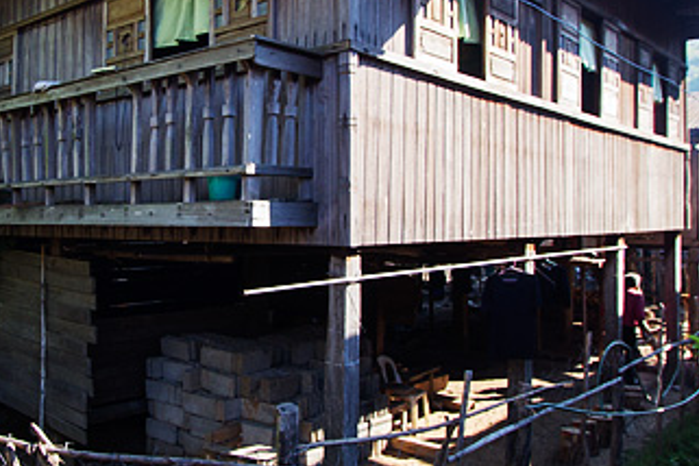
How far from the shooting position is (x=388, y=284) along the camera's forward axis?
13101 mm

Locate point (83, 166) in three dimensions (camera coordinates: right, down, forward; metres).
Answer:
(-2.59, -0.64, 6.75)

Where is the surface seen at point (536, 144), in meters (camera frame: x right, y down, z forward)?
(2.08, -1.06, 8.96)

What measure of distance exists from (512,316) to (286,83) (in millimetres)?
4166

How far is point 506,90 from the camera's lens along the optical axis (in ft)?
27.2

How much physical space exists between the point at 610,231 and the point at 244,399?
19.6 ft

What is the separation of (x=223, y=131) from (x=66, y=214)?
2.39 m

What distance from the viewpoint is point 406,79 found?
655cm

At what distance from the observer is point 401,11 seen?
23.3ft

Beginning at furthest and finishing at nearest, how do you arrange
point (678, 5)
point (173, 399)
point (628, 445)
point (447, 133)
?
point (678, 5) → point (628, 445) → point (173, 399) → point (447, 133)

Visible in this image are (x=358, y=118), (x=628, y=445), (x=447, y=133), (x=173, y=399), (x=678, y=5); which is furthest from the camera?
(x=678, y=5)

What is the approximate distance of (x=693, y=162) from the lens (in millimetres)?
15256

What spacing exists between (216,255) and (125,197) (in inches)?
57.1

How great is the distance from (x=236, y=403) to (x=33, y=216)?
3.00 m

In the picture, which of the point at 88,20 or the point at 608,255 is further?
the point at 608,255

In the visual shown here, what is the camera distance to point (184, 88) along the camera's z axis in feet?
19.4

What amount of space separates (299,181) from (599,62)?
716 centimetres

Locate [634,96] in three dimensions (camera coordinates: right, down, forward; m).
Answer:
(4.56, -2.32, 13.05)

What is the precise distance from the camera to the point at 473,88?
7518mm

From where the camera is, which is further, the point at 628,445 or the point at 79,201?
the point at 628,445

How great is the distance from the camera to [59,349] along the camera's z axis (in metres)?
8.90

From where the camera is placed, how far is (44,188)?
7.42 m

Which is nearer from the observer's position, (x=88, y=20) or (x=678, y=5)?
(x=88, y=20)
